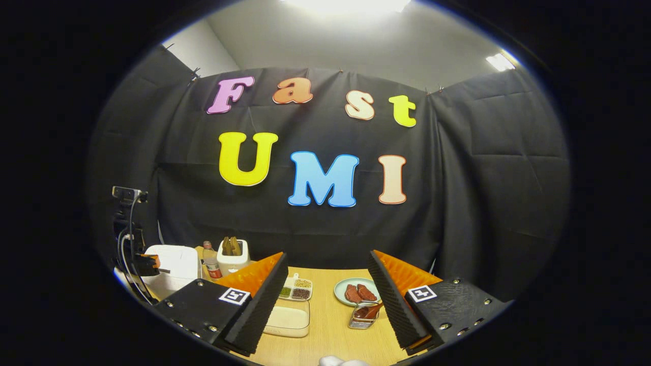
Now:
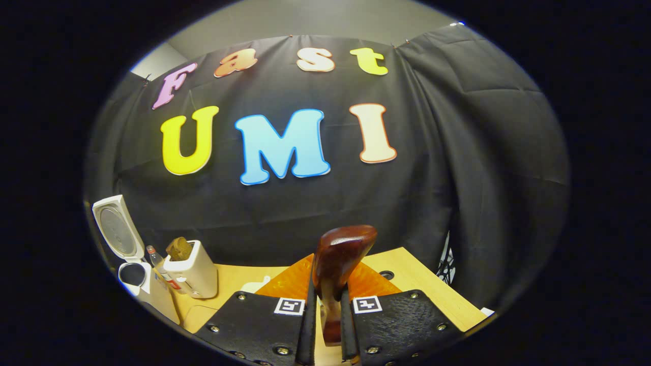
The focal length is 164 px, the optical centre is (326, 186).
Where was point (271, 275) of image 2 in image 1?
[296, 273]
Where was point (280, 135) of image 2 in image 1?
[325, 172]
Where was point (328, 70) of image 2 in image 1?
[368, 119]
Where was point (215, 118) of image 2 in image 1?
[274, 145]
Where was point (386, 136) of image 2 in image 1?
[401, 184]
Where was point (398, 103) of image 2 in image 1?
[417, 156]
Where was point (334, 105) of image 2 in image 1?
[368, 152]
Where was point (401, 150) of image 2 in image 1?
[410, 196]
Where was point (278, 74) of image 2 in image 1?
[329, 114]
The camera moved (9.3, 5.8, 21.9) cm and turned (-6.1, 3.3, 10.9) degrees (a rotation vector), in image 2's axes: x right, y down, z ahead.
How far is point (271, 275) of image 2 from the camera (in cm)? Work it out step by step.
In image 1: (296, 273)
Lens distortion: too large to triangulate
Depth by eye ≈ 45.0 cm
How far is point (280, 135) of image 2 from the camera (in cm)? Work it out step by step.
In image 1: (325, 172)
Lens distortion: too large to triangulate
Depth by eye ≈ 55.3 cm
